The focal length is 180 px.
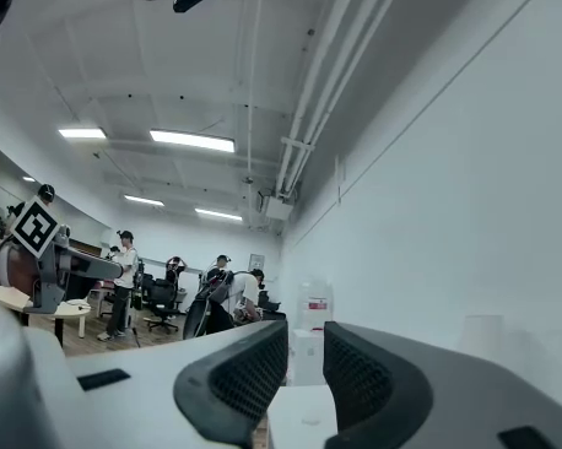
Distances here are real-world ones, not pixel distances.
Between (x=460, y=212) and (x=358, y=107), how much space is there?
1.721m

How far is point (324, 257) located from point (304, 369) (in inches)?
44.43

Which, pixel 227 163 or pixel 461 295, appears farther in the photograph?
pixel 227 163

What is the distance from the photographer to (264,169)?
3.668 m

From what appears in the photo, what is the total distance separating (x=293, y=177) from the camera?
8.741 ft

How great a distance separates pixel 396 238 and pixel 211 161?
3619 mm

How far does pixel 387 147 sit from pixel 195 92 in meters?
2.884

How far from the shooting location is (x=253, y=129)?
9.733 ft

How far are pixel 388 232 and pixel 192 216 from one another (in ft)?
18.773

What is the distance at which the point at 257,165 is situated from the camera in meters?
3.660

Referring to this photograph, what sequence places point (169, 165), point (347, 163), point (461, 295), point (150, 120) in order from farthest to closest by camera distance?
1. point (169, 165)
2. point (150, 120)
3. point (347, 163)
4. point (461, 295)

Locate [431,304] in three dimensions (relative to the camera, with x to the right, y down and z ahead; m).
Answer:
(0.602, 0.330, 0.566)

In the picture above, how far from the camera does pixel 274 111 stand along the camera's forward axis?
8.445 ft

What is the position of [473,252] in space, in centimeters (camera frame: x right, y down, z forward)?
(66.0, 9.3, 43.7)

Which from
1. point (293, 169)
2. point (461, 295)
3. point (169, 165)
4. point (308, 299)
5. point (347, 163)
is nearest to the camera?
point (461, 295)

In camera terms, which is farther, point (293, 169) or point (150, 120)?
point (150, 120)

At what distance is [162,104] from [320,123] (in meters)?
2.828

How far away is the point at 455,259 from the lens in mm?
503

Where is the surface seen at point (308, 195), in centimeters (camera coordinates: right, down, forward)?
(48.5, -51.8, 325.3)

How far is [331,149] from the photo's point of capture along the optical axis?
2367 mm

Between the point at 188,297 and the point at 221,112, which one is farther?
the point at 188,297

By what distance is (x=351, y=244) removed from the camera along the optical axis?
1401mm

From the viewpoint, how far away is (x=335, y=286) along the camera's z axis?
153.7 centimetres
